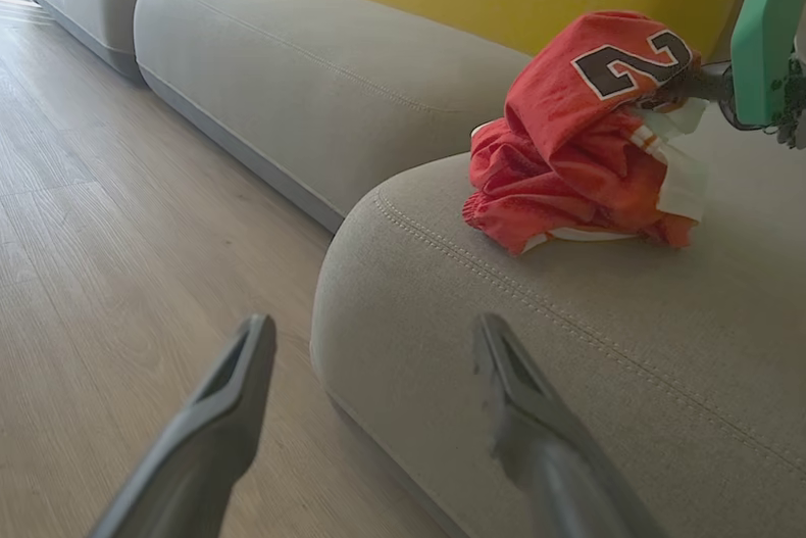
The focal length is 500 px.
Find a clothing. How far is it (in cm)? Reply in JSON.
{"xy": [578, 163], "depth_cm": 34.7}
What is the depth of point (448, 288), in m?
0.40
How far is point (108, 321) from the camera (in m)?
0.75
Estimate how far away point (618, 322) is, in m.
0.34
